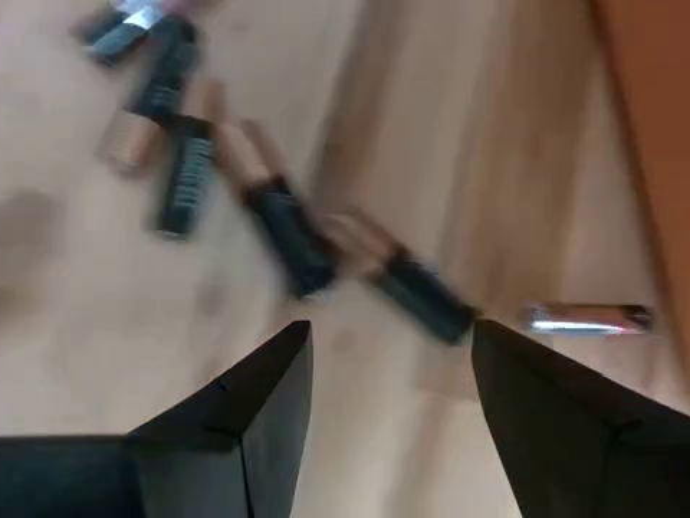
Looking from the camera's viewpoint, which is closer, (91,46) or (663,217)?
(91,46)

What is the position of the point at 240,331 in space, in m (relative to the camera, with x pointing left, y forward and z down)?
(0.027, 0.122, 0.019)

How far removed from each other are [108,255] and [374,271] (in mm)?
68

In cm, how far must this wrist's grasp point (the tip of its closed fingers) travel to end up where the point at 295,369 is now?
3.4

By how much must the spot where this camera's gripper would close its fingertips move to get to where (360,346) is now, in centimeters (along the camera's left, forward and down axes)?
(0.9, 2.0, 0.5)

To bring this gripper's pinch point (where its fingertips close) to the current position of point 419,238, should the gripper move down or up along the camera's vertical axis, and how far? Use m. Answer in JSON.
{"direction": "up", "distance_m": 0.025}

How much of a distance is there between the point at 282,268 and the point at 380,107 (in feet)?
0.19

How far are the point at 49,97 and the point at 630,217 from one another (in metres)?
0.18

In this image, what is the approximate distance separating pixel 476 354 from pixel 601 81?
0.12 m

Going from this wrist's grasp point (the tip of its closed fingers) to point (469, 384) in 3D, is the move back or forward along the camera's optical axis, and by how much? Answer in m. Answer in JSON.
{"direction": "forward", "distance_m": 0.026}

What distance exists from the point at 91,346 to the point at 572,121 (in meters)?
0.16

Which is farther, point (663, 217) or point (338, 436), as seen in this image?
point (663, 217)

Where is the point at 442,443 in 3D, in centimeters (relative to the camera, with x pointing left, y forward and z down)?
(-2.7, 13.0, 5.2)

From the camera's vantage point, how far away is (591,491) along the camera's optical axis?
6.2 cm

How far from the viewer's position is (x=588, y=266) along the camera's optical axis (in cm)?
15.1

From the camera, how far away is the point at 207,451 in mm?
49

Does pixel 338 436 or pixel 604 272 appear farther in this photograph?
pixel 604 272

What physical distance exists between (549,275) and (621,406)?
3.47 inches

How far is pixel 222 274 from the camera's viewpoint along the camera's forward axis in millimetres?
123

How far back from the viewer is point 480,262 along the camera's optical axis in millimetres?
142

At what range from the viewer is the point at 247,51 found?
134 millimetres

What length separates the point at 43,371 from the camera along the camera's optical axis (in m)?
0.11

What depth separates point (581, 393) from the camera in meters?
0.07

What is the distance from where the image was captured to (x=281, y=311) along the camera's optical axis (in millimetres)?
125

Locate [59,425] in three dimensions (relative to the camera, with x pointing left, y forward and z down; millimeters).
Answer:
(66, 109, 39)
